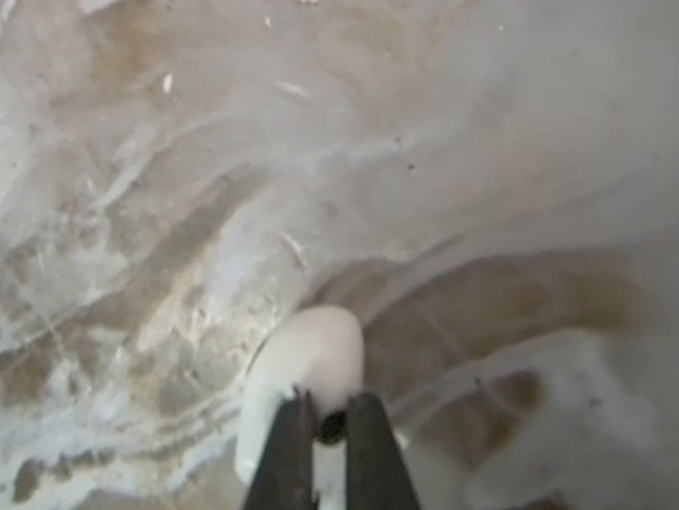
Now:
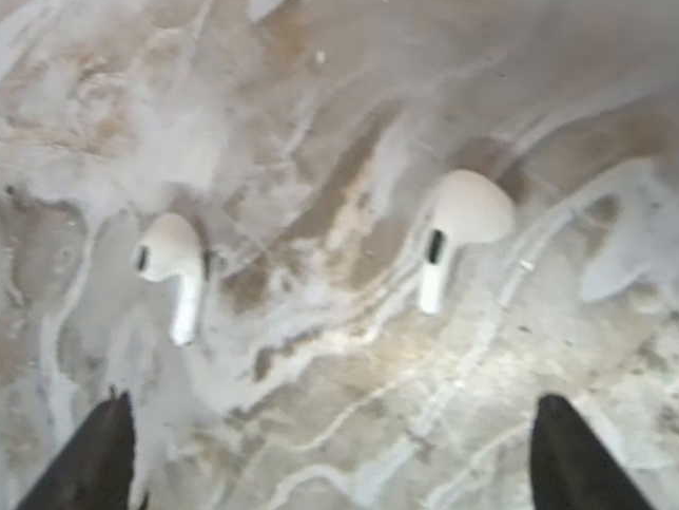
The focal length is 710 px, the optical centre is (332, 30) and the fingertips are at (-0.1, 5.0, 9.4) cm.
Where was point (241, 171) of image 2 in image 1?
[38, 216]
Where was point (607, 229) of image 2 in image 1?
[521, 418]
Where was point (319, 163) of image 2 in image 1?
[143, 230]
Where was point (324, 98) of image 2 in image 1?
[163, 142]
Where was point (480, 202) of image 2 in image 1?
[350, 340]
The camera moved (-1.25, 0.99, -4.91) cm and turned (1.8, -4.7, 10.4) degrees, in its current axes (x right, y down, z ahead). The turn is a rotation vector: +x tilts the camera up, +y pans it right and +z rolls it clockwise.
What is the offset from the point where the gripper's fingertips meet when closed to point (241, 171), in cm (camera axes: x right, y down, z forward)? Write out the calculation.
Match in image 1: (38, 216)
Lens distortion: small
Without the rotation = (38, 216) rotated by (-1.8, 4.7, -10.4) degrees = (141, 279)
Parallax in y = 279 - 171 = 108 px
Pixels from centre = 279 - 30 = 249 px
Depth = (focal length * move down - pixels from centre * move ahead) / parallax = (710 * 0.99 - 249 * (-4.91)) / 108 = (702.9 - (-1222.59)) / 108 = 1925.49 / 108 = 17.8 cm
Right of the camera ≈ -2.3 cm
Down from the camera ≈ 3.3 cm
From the fingertips = (right, down, depth) - fingertips = (-2.3, 3.3, 17.8) - (-0.1, 5.0, 9.4) = (-2.2, -1.7, 8.4) cm
Between the fingers? no
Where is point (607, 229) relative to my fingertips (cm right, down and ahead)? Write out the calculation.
Match in image 1: (521, 418)
Lens distortion: small
Without the rotation = (521, 418) rotated by (-1.8, 4.7, -10.4) degrees = (662, 412)
Parallax in y = 412 - 229 = 183 px
Pixels from centre = 412 - 30 = 382 px
Depth = (focal length * move down - pixels from centre * move ahead) / parallax = (710 * 0.99 - 382 * (-4.91)) / 183 = (702.9 - (-1875.62)) / 183 = 2578.52 / 183 = 14.1 cm
Right of the camera ≈ 5.5 cm
Down from the camera ≈ 3.7 cm
From the fingertips = (right, down, depth) - fingertips = (5.5, 3.7, 14.1) - (-0.1, 5.0, 9.4) = (5.6, -1.3, 4.7) cm
Between the fingers? no
